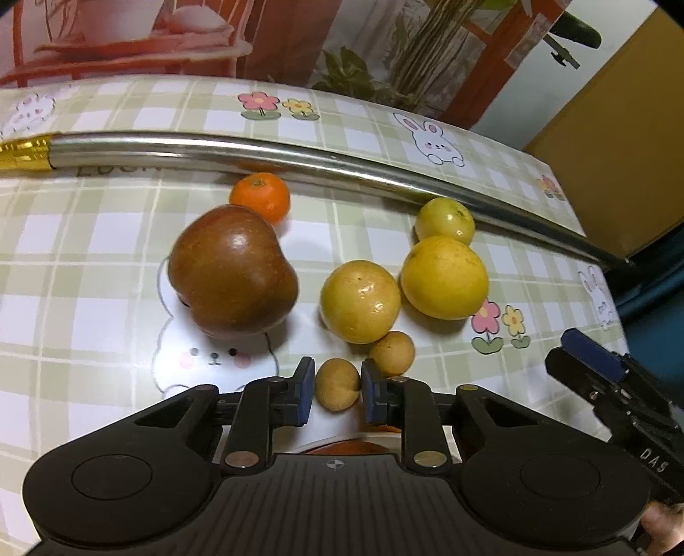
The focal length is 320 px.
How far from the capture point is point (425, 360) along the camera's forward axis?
0.21 meters

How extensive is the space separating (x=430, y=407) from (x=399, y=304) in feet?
0.33

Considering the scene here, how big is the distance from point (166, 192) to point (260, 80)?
383 millimetres

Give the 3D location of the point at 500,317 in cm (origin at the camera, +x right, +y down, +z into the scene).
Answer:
(14.4, 2.4, 25.5)

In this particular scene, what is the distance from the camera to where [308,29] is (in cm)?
37.8

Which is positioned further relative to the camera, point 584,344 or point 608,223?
point 608,223

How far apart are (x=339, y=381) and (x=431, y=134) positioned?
0.33 metres

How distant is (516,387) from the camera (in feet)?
0.76

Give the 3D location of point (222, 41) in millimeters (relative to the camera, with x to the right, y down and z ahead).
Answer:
(-175, -381, 360)

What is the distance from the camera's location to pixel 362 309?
16.9 centimetres

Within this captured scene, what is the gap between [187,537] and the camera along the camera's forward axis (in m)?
0.04

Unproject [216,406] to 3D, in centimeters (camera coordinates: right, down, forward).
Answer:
(-3.8, 3.7, 9.2)

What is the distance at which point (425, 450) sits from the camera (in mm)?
64

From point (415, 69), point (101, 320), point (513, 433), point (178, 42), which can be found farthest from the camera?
point (415, 69)

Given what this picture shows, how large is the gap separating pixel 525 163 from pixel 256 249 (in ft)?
1.62

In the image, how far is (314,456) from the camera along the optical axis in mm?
63

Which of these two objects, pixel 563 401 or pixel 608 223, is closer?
pixel 563 401

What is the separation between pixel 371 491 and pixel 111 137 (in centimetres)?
25.0

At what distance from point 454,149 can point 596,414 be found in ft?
1.09

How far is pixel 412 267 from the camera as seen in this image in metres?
0.20

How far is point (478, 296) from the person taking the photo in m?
0.20

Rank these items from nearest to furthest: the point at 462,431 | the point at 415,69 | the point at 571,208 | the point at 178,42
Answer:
the point at 462,431
the point at 178,42
the point at 571,208
the point at 415,69
